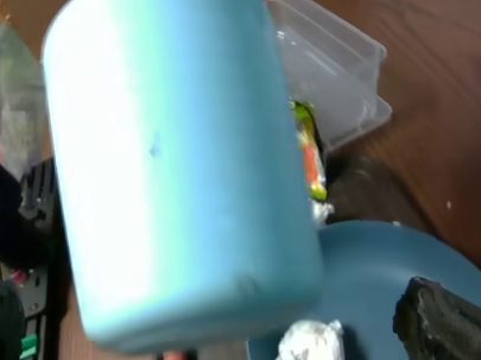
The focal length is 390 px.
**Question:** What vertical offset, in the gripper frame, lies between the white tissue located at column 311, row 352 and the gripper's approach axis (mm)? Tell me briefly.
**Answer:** Estimate: 201 mm down.

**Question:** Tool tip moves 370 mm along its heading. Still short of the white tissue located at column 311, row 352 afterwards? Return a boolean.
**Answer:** False

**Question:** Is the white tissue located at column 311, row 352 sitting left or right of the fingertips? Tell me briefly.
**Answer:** Looks like right.

